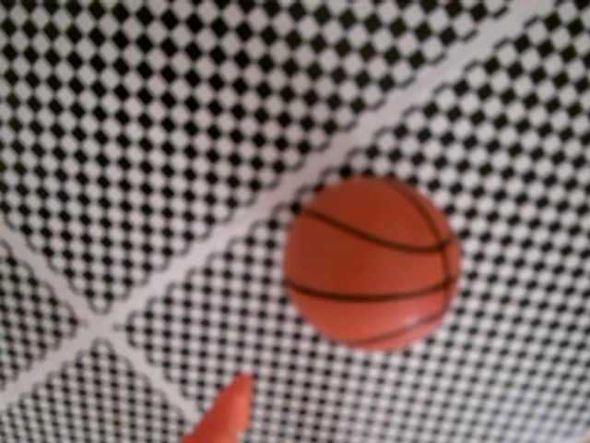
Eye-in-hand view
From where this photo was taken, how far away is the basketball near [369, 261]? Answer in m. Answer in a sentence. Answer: From where the picture was taken, the basketball near [369, 261] is about 0.084 meters away.
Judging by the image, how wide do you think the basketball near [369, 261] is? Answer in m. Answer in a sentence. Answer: The real-world width of the basketball near [369, 261] is close to 0.051 meters.
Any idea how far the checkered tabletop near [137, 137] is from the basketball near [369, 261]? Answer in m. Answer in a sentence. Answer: The segment joining the checkered tabletop near [137, 137] and the basketball near [369, 261] has a length of 0.105 meters.
